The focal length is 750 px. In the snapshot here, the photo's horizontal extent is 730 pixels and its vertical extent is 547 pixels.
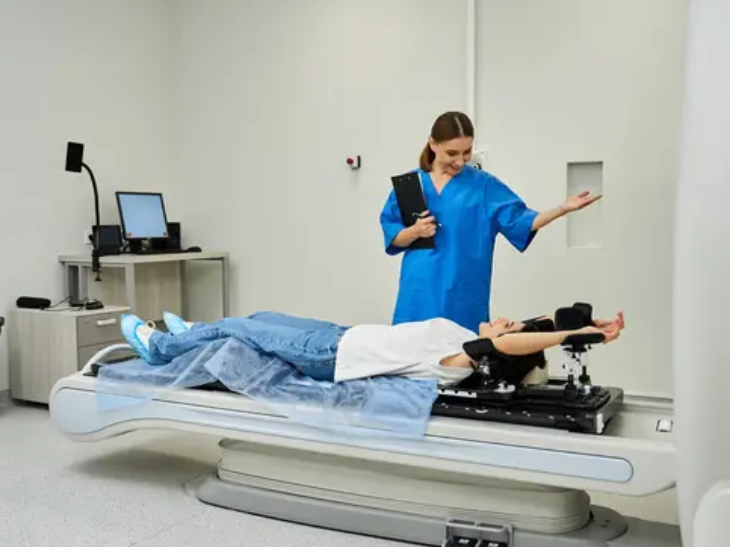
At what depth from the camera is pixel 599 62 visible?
150 inches

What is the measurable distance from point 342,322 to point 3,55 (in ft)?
7.90

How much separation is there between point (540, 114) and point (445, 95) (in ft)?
1.82

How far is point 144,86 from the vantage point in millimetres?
4943

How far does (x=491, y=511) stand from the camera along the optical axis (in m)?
2.18

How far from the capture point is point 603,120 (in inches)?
150

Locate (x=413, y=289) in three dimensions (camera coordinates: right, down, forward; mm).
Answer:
(196, 64, 3023)

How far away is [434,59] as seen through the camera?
4219mm

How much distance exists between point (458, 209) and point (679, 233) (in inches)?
61.6

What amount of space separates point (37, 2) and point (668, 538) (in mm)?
4136

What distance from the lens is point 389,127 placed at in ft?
14.4

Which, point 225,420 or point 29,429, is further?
point 29,429

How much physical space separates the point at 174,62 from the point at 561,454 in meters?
4.18

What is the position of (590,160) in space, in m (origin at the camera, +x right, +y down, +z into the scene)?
(1.17, -0.58, 3.87)

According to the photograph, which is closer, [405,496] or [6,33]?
[405,496]

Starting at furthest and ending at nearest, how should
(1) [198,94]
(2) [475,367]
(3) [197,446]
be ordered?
(1) [198,94]
(3) [197,446]
(2) [475,367]

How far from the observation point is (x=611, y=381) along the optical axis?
3.89 meters

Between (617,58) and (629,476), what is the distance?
257 centimetres

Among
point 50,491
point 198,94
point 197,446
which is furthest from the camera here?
point 198,94

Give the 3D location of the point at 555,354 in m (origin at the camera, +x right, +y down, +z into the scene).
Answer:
(1.02, 0.43, 3.99)

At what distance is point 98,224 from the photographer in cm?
440

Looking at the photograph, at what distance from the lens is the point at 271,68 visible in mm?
4784

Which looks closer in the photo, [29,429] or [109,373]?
[109,373]
